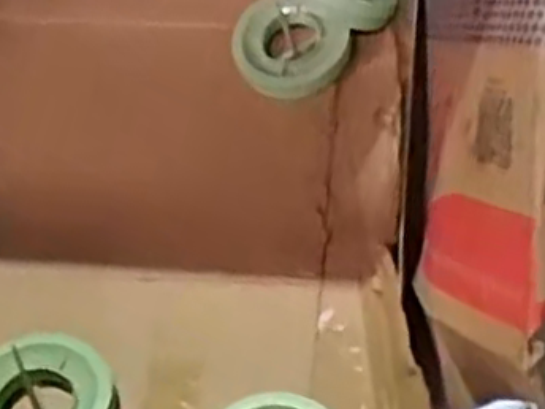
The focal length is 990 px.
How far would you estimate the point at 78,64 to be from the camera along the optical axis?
43.50 inches

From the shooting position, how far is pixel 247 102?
109.4 centimetres

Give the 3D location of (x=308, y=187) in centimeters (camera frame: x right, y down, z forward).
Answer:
(3.8, -1.8, 106.0)

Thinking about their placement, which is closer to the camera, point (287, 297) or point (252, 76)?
point (287, 297)

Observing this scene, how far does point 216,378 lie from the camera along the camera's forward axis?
0.92 metres

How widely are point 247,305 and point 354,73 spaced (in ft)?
0.96

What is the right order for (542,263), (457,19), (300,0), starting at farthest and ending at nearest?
1. (300,0)
2. (457,19)
3. (542,263)

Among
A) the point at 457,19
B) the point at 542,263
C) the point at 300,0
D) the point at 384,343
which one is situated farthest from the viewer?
the point at 300,0

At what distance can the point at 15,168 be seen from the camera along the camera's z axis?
1.10 m

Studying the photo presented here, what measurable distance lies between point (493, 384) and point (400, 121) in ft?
1.17

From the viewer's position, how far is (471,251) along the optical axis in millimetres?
777

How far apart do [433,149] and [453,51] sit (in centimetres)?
8.9

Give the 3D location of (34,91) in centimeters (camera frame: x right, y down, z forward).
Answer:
(-26.1, -12.4, 109.4)

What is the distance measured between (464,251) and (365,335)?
168 millimetres

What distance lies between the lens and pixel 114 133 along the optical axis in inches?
43.76

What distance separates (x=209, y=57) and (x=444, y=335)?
446 mm

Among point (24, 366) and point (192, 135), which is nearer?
point (24, 366)

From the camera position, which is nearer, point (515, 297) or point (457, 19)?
point (515, 297)

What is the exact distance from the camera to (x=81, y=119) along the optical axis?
111.0 centimetres

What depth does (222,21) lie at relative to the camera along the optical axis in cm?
114.8

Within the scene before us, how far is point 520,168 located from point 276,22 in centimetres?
46.9

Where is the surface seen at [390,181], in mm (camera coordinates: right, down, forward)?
(121, -24, 1013)

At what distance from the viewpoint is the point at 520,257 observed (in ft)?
2.34
